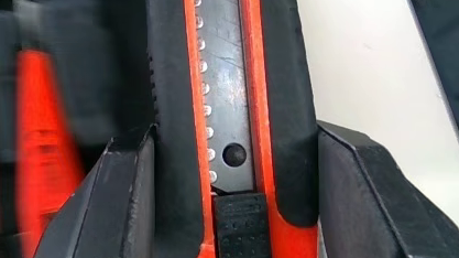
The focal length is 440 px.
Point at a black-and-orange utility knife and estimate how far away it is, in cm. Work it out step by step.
Position in the image: (236, 246)
Opposite edges: (155, 103), (311, 101)
Apparent size = √((311 - 155)² + (103 - 101)²) = 156 px
Physical size ≈ 3.5 cm
Distance = focal length × physical size / apparent size = 440 × 3.5 / 156 = 9.9 cm
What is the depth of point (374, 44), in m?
0.177
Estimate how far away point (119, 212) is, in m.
0.067
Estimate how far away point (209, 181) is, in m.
0.096
